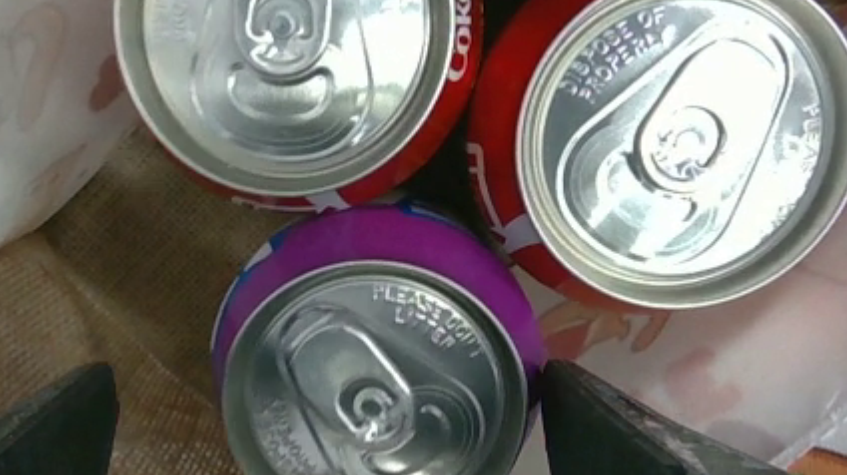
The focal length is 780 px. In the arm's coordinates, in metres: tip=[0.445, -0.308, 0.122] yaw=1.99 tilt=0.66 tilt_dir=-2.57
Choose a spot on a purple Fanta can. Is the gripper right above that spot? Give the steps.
Purple Fanta can: pixel (378, 354)
Where the gripper would land: (322, 368)
Error right in the picture: about 0.012 m
Error up in the picture: about 0.009 m
Picture right, in the arm's axes = (cos(yaw), sin(yaw)) = (cos(1.99), sin(1.99)) = (-0.407, 0.913)
Picture up, in the arm's axes = (-sin(yaw), cos(yaw)) = (-0.913, -0.407)
Move = error right * picture right + error up * picture up = 0.012 * (-0.407, 0.913) + 0.009 * (-0.913, -0.407) = (-0.013, 0.007) m
Goal = tip + move = (0.445, -0.308) + (-0.013, 0.007) = (0.432, -0.301) m
Length of the move = sqrt((-0.013)^2 + 0.007^2) = 0.015 m
Lined up (within 0.02 m)? 0.015 < 0.02, so yes
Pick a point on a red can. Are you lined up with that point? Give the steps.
Red can: pixel (298, 18)
Where the gripper would land: (322, 368)
Error right in the picture: about -0.002 m
Error up in the picture: about 0.063 m
Picture right, in the arm's axes = (cos(yaw), sin(yaw)) = (cos(1.99), sin(1.99)) = (-0.407, 0.913)
Picture up, in the arm's axes = (-sin(yaw), cos(yaw)) = (-0.913, -0.407)
Move = error right * picture right + error up * picture up = -0.002 * (-0.407, 0.913) + 0.063 * (-0.913, -0.407) = (-0.057, -0.027) m
Goal = tip + move = (0.445, -0.308) + (-0.057, -0.027) = (0.388, -0.335) m
Length of the move = sqrt((-0.057)^2 + (-0.027)^2) = 0.063 m
Lined up (within 0.02 m)? 0.063 >= 0.02, so no
